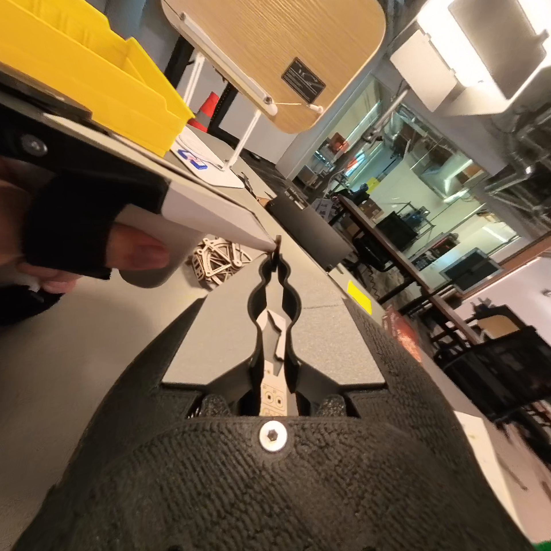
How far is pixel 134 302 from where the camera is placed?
17.9cm

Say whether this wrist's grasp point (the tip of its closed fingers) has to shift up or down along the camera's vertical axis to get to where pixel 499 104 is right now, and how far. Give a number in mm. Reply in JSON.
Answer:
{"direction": "up", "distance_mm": 297}

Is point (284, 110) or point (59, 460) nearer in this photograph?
point (59, 460)

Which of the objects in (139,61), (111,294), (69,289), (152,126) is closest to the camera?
(69,289)

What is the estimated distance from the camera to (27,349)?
0.122 m

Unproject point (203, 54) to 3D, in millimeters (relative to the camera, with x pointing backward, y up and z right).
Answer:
(-399, 381, -124)

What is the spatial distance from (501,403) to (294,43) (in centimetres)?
241.9

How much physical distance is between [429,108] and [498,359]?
6.058 feet

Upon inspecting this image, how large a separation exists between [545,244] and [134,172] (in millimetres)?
5665

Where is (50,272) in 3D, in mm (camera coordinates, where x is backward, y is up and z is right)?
(-113, 1, -110)

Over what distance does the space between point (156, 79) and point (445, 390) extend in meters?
0.780

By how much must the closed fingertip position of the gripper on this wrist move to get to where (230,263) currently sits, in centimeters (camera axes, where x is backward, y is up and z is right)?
(-11.2, 0.0, -5.1)

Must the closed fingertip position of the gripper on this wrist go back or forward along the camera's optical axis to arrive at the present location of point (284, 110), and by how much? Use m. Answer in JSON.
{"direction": "forward", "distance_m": 0.249}

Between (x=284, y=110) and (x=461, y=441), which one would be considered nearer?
(x=461, y=441)

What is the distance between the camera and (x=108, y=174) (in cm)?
7.8

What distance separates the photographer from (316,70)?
0.389m

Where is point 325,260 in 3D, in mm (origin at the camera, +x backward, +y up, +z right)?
(-609, 40, 132)

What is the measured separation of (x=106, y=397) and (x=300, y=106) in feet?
1.561

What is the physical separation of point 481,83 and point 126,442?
0.830 meters

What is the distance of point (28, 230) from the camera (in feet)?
0.267

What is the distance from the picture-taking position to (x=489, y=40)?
1.156 ft

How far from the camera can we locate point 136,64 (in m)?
0.322

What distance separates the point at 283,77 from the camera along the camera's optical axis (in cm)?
39.4

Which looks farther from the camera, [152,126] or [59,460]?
[152,126]

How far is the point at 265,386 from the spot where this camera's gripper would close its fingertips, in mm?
122

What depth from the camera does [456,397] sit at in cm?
54.0

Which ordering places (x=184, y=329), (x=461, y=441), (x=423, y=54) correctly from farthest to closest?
(x=423, y=54)
(x=184, y=329)
(x=461, y=441)
